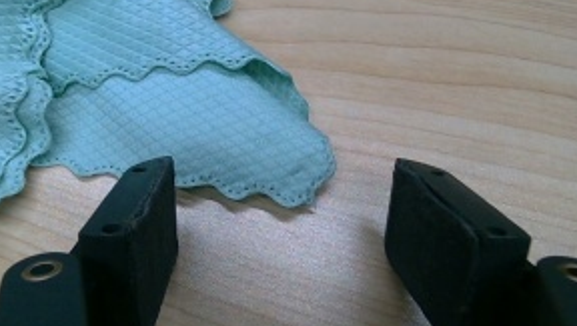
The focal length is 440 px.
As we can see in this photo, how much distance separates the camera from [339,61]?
0.461 ft

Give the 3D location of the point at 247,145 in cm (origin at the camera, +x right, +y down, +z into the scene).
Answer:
(-1.1, -0.5, 11.3)

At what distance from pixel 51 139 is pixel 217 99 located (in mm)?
47

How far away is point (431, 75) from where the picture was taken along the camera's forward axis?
14.0 cm

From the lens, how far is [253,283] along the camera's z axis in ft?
0.334

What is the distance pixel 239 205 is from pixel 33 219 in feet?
0.172

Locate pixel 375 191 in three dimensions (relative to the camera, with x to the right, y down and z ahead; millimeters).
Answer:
(23, 8, 117)

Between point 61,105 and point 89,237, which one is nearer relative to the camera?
point 89,237

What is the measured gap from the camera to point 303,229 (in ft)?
0.360

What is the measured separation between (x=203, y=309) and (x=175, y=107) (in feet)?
0.173

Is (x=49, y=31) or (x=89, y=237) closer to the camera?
(x=89, y=237)

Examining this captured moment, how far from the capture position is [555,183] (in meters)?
0.124

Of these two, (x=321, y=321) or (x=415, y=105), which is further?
(x=415, y=105)

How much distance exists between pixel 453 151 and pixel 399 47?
0.041 meters

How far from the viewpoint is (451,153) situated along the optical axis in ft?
0.413

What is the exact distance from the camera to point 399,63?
14.2 centimetres

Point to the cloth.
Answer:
(23, 79)

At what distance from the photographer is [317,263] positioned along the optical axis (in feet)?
0.347
